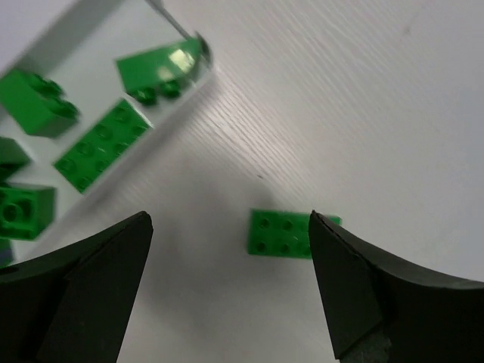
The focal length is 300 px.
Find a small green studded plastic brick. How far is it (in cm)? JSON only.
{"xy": [291, 234], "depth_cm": 20.4}
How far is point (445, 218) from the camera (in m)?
0.223
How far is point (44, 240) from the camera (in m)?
0.200
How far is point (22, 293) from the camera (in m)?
0.062
